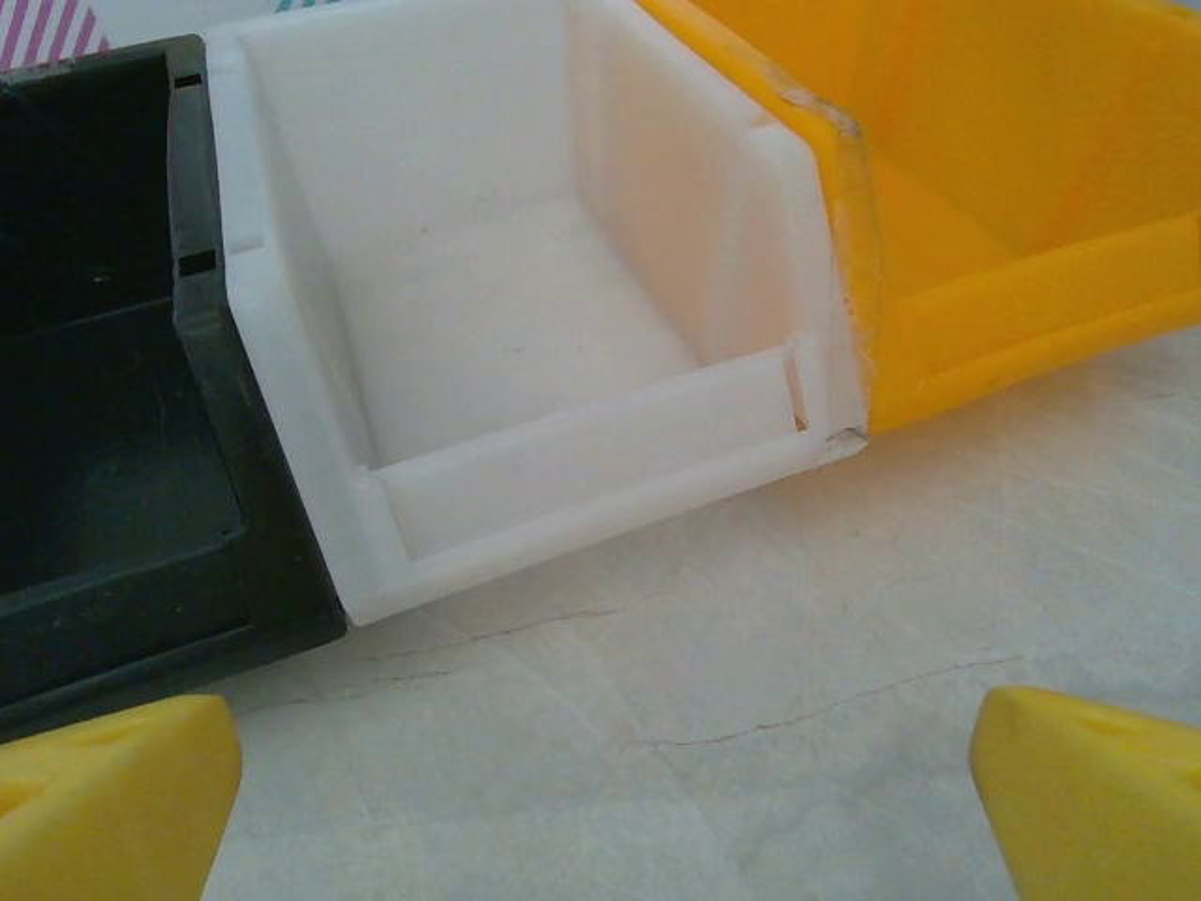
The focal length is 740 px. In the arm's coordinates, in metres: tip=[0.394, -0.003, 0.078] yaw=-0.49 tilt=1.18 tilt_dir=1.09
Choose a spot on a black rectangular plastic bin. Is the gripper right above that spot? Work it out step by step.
Black rectangular plastic bin: pixel (164, 571)
Spot straight below the gripper: (617, 860)
Error right in the image ≈ -0.082 m
Error up in the image ≈ 0.040 m
Image right, in the arm's axes = (cos(yaw), sin(yaw)) = (cos(-0.49), sin(-0.49)) = (0.882, -0.471)
Image up, in the arm's axes = (-sin(yaw), cos(yaw)) = (0.471, 0.882)
Move = error right * image right + error up * image up = -0.082 * (0.882, -0.471) + 0.040 * (0.471, 0.882) = (-0.053, 0.074) m
New position = tip + move = (0.394, -0.003) + (-0.053, 0.074) = (0.341, 0.071) m
Distance to move = sqrt((-0.053)^2 + 0.074^2) = 0.091 m
Lined up (within 0.02 m)? 0.091 >= 0.02, so no
